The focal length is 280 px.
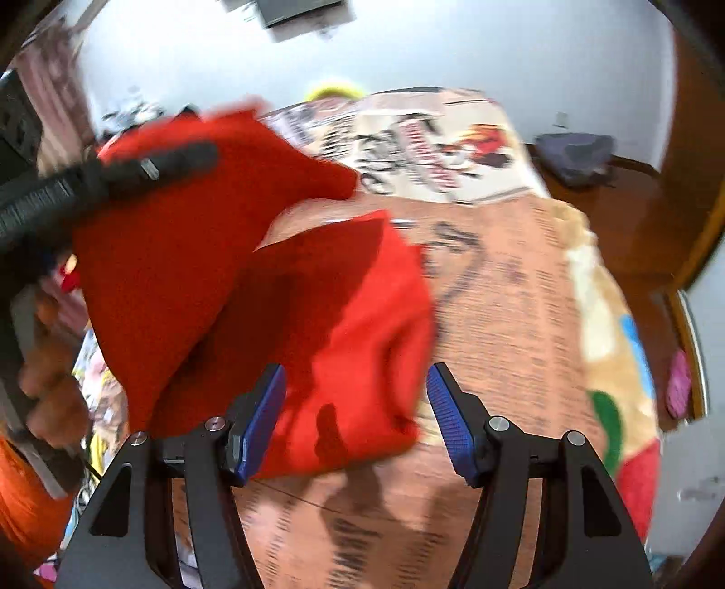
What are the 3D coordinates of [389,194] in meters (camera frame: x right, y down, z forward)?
(0.054, -0.157, 0.394)

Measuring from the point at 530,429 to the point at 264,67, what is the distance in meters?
1.659

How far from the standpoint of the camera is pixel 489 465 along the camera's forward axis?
0.198 ft

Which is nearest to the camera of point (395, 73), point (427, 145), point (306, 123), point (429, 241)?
point (429, 241)

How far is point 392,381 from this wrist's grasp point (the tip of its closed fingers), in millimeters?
39

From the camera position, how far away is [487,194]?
387 millimetres

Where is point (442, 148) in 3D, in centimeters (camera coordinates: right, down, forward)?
(18.1, -30.8, 48.7)

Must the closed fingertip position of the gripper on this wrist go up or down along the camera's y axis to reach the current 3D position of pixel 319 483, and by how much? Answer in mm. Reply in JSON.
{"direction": "down", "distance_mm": 87}

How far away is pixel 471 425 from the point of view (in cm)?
7.4

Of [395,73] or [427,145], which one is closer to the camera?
[427,145]

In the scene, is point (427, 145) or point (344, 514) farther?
point (427, 145)

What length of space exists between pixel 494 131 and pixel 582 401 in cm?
58.3

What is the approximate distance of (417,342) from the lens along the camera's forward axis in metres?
0.173

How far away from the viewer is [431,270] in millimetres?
302

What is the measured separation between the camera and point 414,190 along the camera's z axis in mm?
400

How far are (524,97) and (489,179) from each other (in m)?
1.169

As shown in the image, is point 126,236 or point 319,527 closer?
point 126,236

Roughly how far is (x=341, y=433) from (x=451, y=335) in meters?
0.113

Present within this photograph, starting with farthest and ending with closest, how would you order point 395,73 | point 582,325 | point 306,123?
point 395,73 → point 306,123 → point 582,325

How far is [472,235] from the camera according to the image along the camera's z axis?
0.315m

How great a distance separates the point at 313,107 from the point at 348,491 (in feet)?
2.756

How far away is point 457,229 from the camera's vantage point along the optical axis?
0.340 m

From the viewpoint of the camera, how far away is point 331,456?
0.145 metres

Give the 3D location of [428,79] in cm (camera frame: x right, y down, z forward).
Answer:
(36.7, -107.5, 101.1)

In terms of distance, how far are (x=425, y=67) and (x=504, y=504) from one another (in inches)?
59.35

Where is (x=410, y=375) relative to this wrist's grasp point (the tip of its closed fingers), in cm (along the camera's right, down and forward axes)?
(3.3, 0.9, 3.2)

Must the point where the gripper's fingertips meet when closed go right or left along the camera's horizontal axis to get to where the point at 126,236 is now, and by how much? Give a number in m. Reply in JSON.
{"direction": "left", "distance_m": 0.108}
